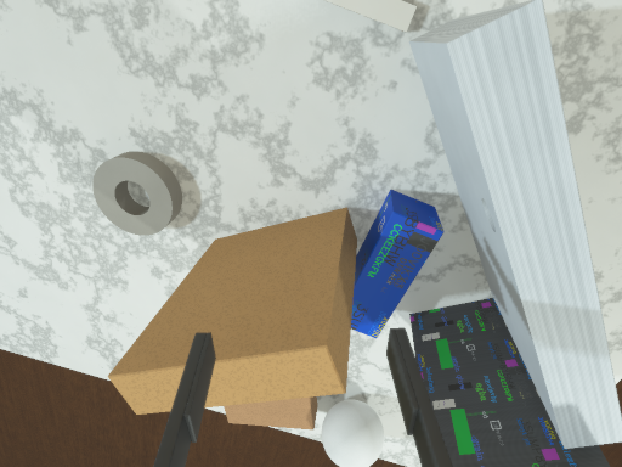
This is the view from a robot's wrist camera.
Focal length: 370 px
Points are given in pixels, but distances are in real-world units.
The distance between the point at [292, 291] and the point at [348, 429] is 224 millimeters.
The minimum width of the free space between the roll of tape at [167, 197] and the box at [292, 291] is 40 millimeters.
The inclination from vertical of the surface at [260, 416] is 90 degrees.
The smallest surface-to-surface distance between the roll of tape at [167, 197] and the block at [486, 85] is 213 millimeters.
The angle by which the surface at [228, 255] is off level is 90 degrees.
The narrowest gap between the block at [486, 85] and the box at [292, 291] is 86 millimeters.
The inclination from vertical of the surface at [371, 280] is 90 degrees.
